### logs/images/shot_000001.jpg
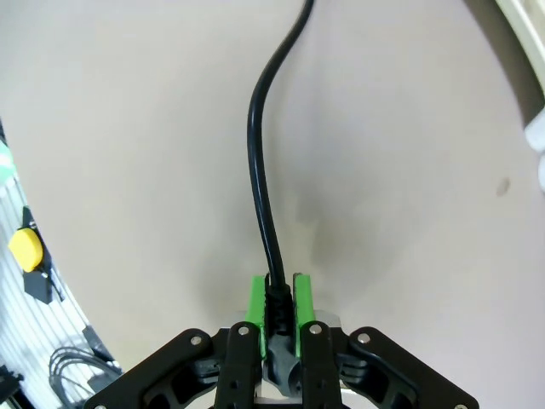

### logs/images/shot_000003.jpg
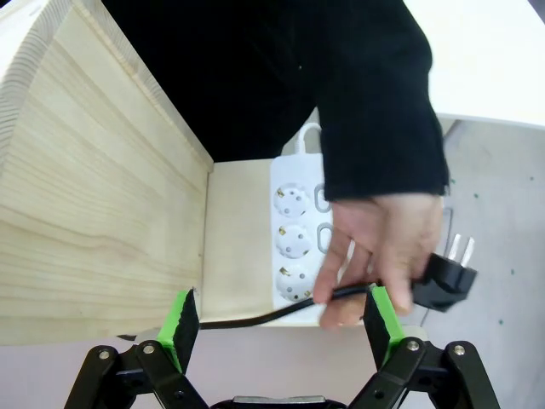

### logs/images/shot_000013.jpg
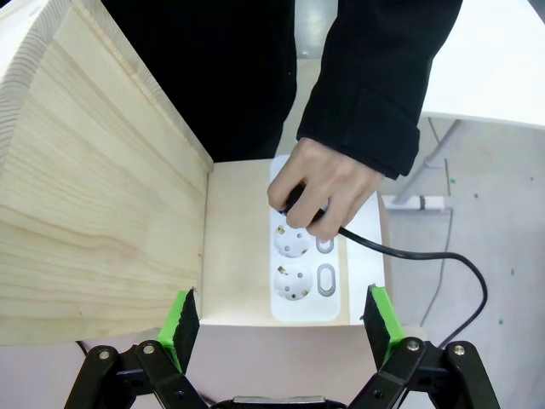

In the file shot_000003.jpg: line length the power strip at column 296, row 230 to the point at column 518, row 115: 49 cm
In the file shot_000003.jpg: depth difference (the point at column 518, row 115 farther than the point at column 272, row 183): 9 cm
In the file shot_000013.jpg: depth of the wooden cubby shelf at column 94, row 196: 16 cm
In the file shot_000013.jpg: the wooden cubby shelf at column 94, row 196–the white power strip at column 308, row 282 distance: 21 cm
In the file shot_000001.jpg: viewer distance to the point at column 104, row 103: 20 cm
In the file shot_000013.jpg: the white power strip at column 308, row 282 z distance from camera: 29 cm
